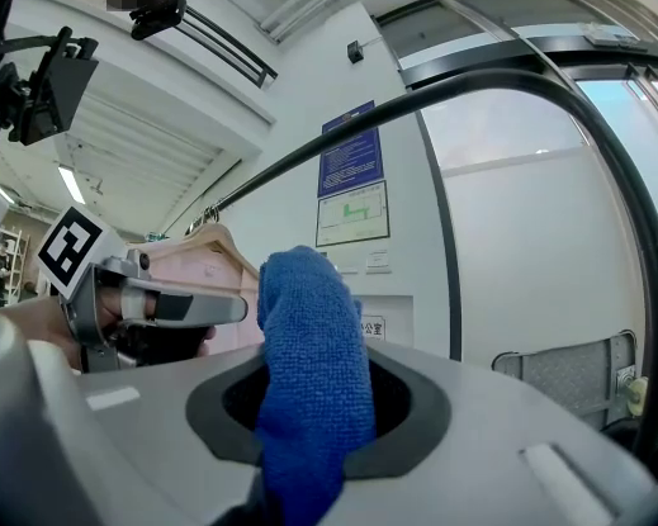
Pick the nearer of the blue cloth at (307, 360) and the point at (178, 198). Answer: The blue cloth at (307, 360)
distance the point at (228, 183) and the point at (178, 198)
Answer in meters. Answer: About 1.671 meters
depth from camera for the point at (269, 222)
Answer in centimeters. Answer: About 96.8 centimeters
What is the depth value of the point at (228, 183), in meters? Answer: About 1.490 meters
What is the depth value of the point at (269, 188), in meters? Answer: About 1.035 meters
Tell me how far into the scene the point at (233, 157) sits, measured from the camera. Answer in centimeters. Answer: About 144.7 centimeters
